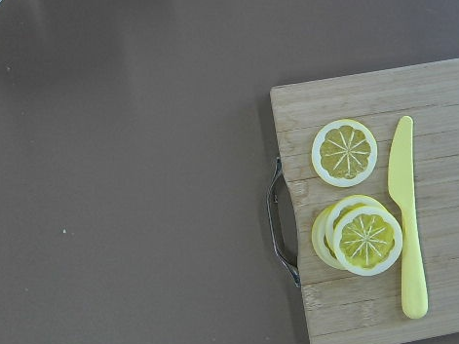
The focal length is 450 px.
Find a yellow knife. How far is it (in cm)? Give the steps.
Pixel: (401, 188)
Edge pixels: (397, 123), (414, 318)
Size in the image = sqrt((414 - 397)**2 + (318 - 123)**2) = 196 px
Real size ~ 16.6 cm
Depth = focal length * real size / size in the image = 450 * 16.6 / 196 = 38.1 cm
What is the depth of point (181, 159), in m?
0.404
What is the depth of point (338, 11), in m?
0.421
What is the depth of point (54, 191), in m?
0.397
